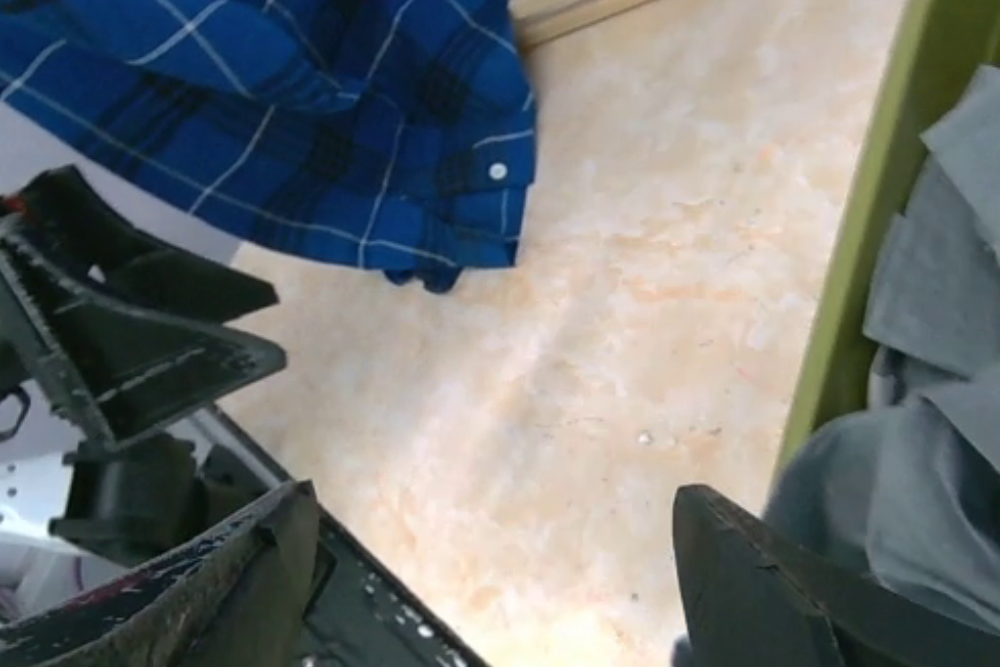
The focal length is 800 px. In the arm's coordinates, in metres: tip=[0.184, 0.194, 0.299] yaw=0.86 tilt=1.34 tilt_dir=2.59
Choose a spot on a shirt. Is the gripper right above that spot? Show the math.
Shirt: pixel (283, 56)
Going straight down, the gripper lands at: (854, 636)
Error right in the image ≈ -0.211 m
Error up in the image ≈ 0.303 m
Image right, in the arm's axes = (cos(yaw), sin(yaw)) = (cos(0.86), sin(0.86)) = (0.652, 0.758)
Image up, in the arm's axes = (-sin(yaw), cos(yaw)) = (-0.758, 0.652)
Move = error right × image right + error up × image up = -0.211 × (0.652, 0.758) + 0.303 × (-0.758, 0.652) = (-0.367, 0.038) m
New position = tip + move = (0.184, 0.194) + (-0.367, 0.038) = (-0.183, 0.232) m
Distance to move = √((-0.367)² + 0.038²) = 0.369 m
Lined up (within 0.02 m)? 0.369 ≥ 0.02, so no
